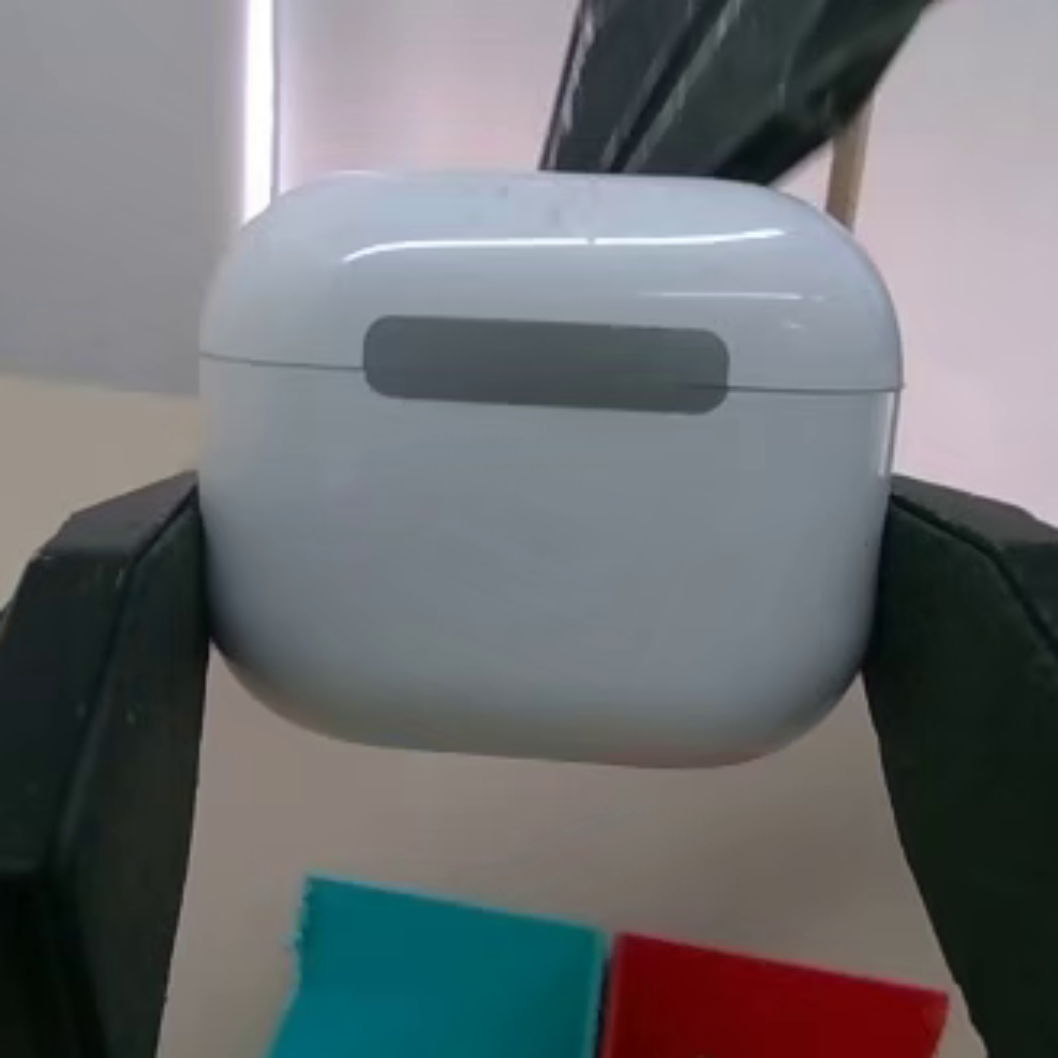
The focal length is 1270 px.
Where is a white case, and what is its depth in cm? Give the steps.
Position in the image: (548, 477)
Endpoints: (199, 457), (887, 480)
Size in the image = sqrt((887 - 199)^2 + (480 - 457)^2) = 688 px
True size: about 4.8 cm
Depth = focal length * true size / size in the image = 1270 * 4.8 / 688 = 8.9 cm
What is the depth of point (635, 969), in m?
0.27
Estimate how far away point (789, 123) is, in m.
0.11
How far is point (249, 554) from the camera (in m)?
0.09
